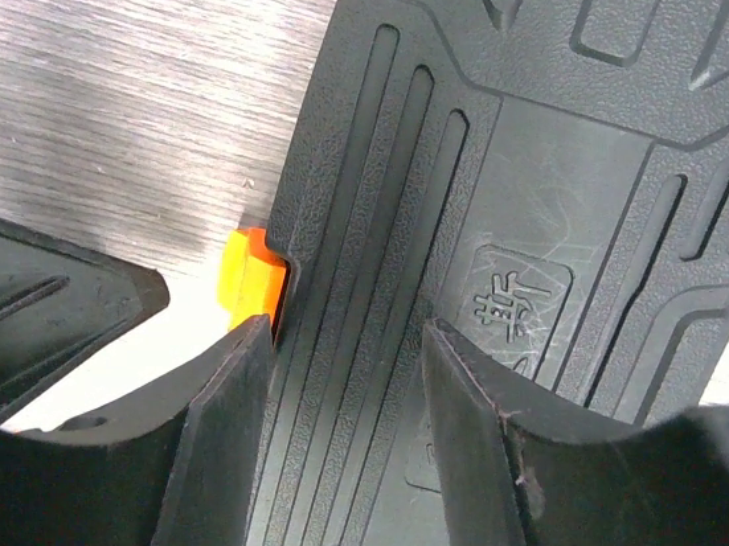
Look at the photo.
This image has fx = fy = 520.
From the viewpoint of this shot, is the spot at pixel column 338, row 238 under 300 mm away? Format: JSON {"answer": true}
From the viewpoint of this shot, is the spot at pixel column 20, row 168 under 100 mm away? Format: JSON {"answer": false}
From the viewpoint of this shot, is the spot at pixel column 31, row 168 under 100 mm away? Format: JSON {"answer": false}
